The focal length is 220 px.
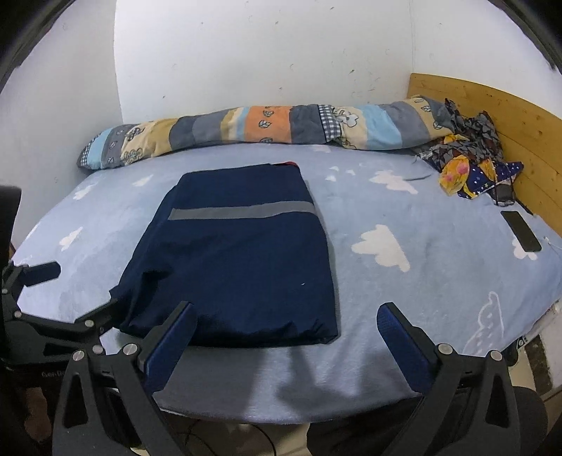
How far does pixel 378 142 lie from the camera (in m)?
0.638

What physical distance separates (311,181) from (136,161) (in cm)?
77.2

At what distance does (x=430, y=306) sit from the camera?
0.719 ft

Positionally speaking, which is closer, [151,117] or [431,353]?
[431,353]

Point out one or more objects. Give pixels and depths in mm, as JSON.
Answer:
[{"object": "navy garment", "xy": [238, 259], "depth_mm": 242}, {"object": "bed", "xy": [439, 280], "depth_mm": 246}]

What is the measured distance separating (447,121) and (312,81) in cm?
78.1

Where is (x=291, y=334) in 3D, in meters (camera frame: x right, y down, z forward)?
(0.006, 0.084, 0.183)

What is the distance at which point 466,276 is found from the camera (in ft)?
0.803

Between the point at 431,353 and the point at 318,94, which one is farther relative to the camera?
the point at 318,94

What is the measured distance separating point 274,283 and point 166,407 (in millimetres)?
187

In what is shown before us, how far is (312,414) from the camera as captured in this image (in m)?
0.160

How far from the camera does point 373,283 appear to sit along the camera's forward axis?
255 mm

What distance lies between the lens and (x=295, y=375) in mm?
185

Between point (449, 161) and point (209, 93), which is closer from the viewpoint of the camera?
point (449, 161)

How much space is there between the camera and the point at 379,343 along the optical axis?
198mm

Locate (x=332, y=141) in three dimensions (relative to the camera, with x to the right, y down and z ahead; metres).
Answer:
(0.176, -0.369, 0.731)

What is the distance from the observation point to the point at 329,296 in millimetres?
216

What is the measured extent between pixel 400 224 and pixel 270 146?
0.524 m
